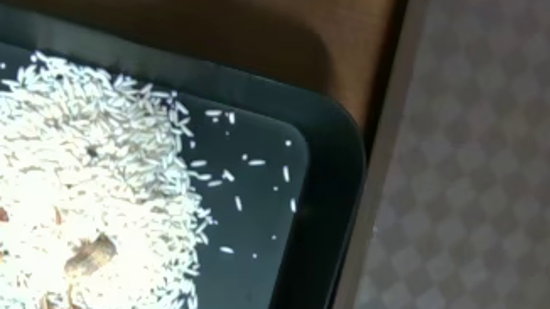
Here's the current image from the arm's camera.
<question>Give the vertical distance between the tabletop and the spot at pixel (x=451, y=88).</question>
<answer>Approx. 0.0 cm.</answer>
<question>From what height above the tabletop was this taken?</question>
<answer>Approx. 23.0 cm.</answer>
